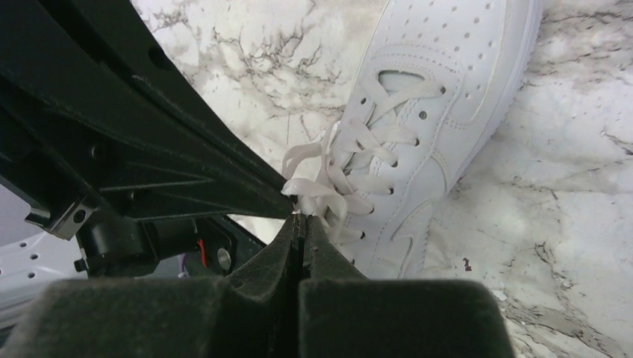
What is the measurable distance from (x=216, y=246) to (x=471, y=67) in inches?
15.14

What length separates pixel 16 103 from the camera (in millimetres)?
95

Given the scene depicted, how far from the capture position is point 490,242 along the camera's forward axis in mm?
211

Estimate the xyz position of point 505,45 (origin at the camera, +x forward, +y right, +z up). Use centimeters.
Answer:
(15.0, 8.8, 6.3)

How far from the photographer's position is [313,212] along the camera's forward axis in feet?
0.48

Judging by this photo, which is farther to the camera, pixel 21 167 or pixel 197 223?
pixel 197 223

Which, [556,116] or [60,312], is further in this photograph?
[556,116]

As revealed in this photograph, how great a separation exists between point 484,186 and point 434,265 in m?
0.07

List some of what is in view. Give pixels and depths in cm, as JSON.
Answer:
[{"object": "shoe", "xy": [441, 97], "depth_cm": 15.0}]

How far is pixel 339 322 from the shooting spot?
0.03 meters

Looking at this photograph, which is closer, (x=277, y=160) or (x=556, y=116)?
(x=556, y=116)

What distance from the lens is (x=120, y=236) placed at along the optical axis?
37.0cm

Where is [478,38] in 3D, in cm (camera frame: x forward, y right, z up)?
(14.8, 7.4, 6.6)

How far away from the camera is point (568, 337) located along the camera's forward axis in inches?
7.47

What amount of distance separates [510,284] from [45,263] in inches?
16.35

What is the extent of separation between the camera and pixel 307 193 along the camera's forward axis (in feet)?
0.47

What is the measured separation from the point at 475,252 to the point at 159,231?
0.37 m

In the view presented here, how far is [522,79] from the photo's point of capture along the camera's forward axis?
0.609ft
